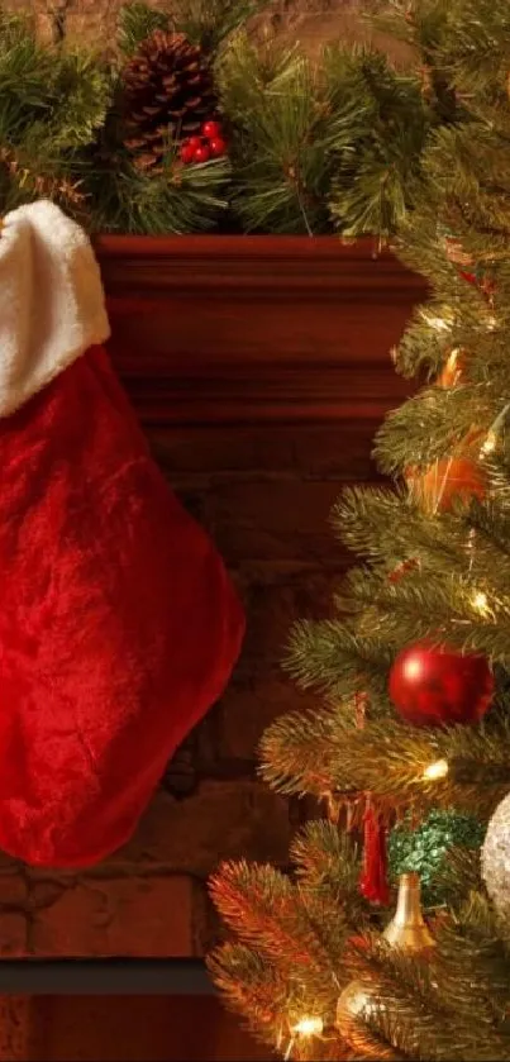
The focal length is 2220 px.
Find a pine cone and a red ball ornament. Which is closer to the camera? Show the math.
Pine cone: pixel (165, 96), depth ≈ 162.0 cm
Red ball ornament: pixel (441, 685), depth ≈ 133.8 cm
Compare the depths: 133.8 < 162.0
Answer: red ball ornament
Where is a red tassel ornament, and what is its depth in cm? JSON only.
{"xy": [375, 857], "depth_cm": 142.7}
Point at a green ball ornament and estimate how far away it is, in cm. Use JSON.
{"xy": [430, 848], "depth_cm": 143.1}
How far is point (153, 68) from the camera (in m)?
1.625
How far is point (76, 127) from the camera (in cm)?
160.9
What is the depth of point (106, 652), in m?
1.548
